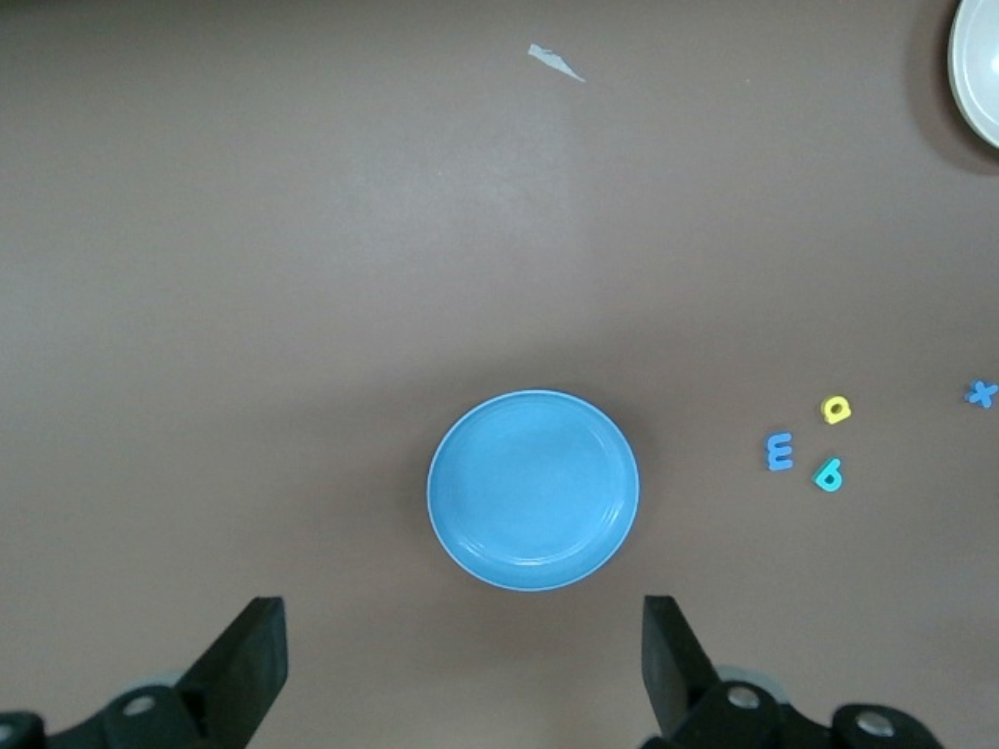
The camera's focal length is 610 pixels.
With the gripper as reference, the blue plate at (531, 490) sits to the right.
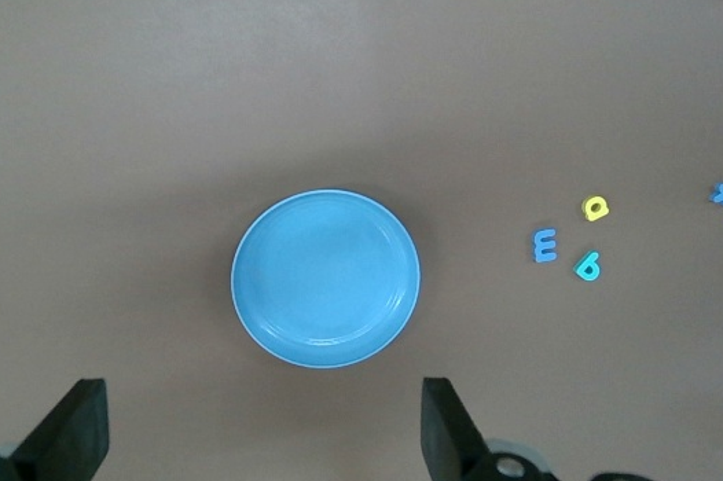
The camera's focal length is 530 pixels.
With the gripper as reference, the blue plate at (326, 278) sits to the right.
